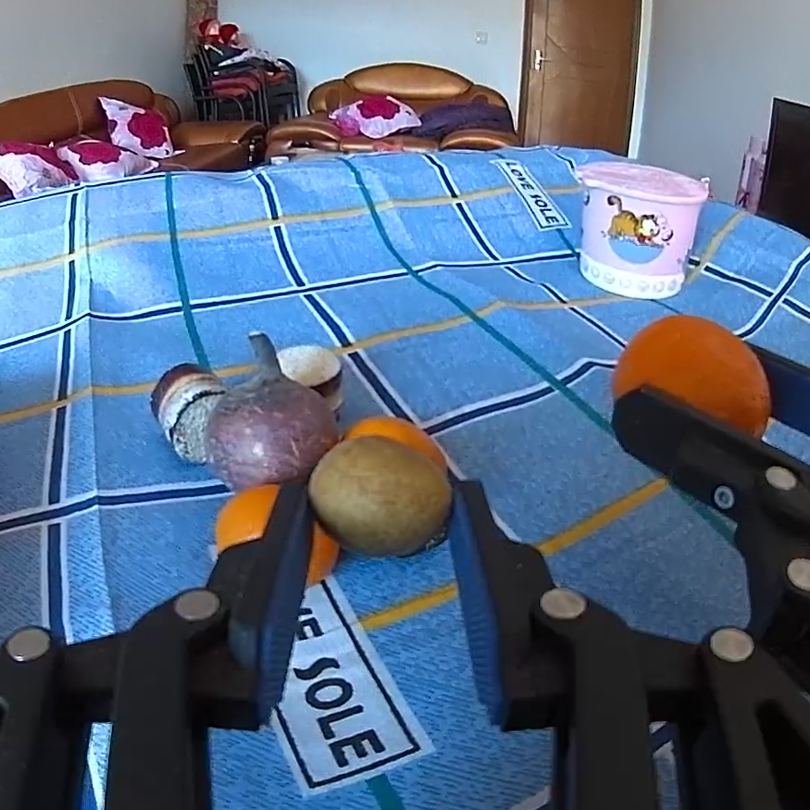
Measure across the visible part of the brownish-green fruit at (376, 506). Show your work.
True span: about 2.5 cm
Opposite edges: (366, 555), (392, 440)
Span in pixels = sqrt((392 - 366)^2 + (555 - 440)^2) = 118 px
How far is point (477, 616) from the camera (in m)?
0.08
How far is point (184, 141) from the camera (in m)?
3.04
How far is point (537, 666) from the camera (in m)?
0.07
